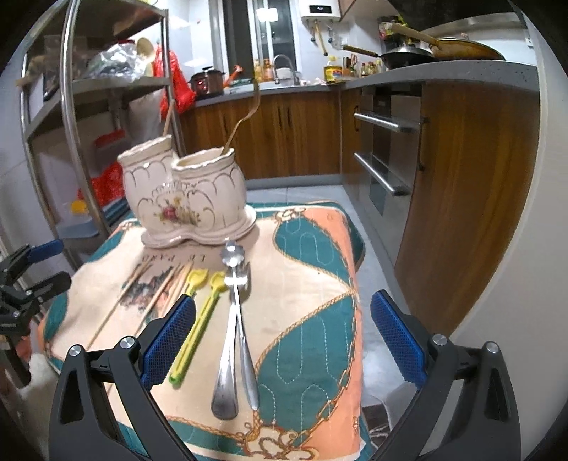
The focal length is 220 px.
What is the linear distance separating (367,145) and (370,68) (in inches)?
40.29

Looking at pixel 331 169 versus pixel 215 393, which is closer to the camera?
pixel 215 393

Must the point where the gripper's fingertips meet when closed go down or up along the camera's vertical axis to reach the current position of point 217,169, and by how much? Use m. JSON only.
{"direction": "up", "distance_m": 0.109}

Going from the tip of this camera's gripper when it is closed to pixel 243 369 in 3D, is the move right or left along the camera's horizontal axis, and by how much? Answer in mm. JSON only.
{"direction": "left", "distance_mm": 33}

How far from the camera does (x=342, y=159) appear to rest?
1542 millimetres

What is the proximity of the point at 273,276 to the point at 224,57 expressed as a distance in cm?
237.4

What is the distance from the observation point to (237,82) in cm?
172.6

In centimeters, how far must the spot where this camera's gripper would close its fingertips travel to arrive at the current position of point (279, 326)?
6.8

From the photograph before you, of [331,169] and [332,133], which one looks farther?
[331,169]

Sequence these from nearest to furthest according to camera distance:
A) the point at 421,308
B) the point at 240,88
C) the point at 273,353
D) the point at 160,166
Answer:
the point at 273,353, the point at 160,166, the point at 421,308, the point at 240,88

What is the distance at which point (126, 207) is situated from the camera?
55.3cm

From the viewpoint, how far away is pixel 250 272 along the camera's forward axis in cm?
24.4

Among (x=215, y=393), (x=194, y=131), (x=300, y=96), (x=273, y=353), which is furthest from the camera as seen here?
(x=194, y=131)

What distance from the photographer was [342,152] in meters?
1.503

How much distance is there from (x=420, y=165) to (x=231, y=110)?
1.356 metres

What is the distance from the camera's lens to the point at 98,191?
50.6cm

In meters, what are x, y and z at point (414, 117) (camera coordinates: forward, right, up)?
(0.470, 0.365, 0.329)

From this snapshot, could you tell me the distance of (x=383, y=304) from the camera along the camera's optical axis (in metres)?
0.092

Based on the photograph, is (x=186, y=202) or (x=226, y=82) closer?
(x=186, y=202)

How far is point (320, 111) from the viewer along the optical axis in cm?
136.6

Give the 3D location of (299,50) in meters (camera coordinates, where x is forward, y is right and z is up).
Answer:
(1.506, 0.143, 1.721)

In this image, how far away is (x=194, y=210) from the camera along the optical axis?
24.1 cm

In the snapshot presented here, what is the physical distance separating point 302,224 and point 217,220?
12.1 centimetres

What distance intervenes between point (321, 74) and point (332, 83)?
67.0cm

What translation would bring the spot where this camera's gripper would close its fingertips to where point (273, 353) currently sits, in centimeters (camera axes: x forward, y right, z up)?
(2.9, -1.0, -6.0)

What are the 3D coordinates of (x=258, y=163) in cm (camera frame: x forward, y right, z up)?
(160.6, -19.8, 54.0)

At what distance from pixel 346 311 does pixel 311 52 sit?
2.199 meters
